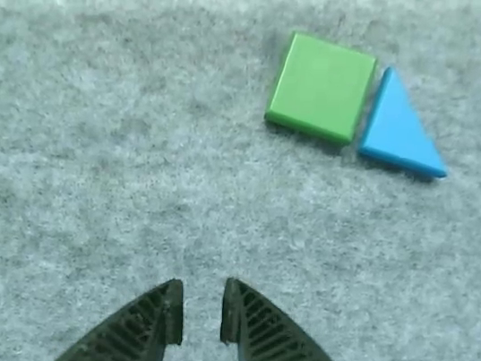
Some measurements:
How far does the green square at pixel x=322, y=87 sit from the light blue triangle at pixel x=396, y=125, in cm? No need to be exact. Answer in a sentence. -> It comes to 3 cm.
How much jaw opening does the green square at pixel x=322, y=87 require, in cm? No need to be exact. Tell me briefly. -> About 3 cm, judging by the image.
Where along the depth axis is the green square at pixel x=322, y=87, counting from the camera, in cm? No need to be exact. Tell me briefly. -> Estimated at 16 cm.
